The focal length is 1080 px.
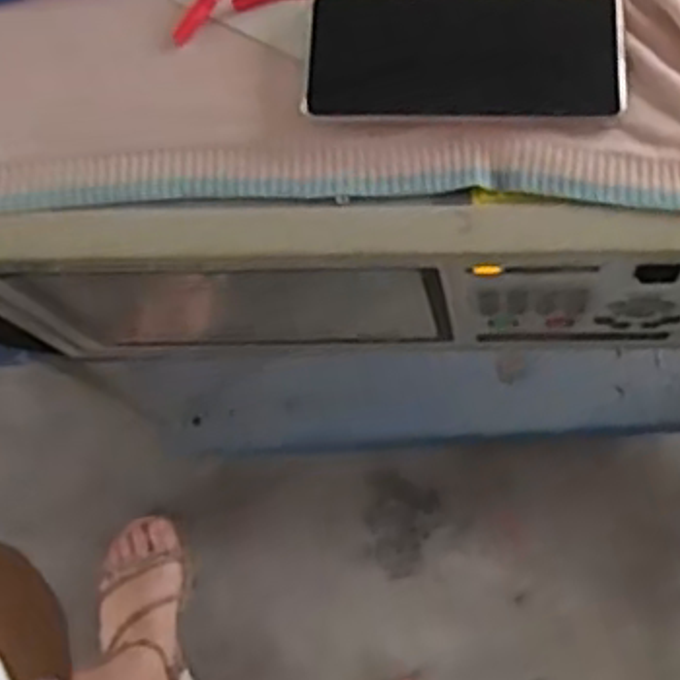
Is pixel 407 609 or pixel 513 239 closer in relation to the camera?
pixel 513 239

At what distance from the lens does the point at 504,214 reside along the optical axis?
1.695 ft

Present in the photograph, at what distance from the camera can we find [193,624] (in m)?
1.327

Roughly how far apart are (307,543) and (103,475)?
24.9cm

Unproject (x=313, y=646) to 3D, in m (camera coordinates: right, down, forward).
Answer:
(-0.024, 0.344, 1.322)

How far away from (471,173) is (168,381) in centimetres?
73.4

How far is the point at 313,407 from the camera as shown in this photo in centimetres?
121.6

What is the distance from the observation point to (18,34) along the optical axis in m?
0.558

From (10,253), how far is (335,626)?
2.869 ft

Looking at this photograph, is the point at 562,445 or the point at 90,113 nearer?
the point at 90,113

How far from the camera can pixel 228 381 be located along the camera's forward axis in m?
1.194

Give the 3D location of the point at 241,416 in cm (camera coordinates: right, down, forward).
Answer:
(-10.3, 8.0, 123.4)

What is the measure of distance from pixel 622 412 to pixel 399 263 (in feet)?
2.396

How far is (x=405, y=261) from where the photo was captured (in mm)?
536

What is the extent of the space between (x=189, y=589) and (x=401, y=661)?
0.255 m

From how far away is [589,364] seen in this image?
1201 mm

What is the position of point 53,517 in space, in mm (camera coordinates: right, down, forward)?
(-323, 197, 1354)

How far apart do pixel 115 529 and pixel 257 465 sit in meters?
0.172

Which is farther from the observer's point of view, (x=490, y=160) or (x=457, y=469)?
(x=457, y=469)

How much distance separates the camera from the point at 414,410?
3.975ft

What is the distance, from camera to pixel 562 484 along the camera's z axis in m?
1.303
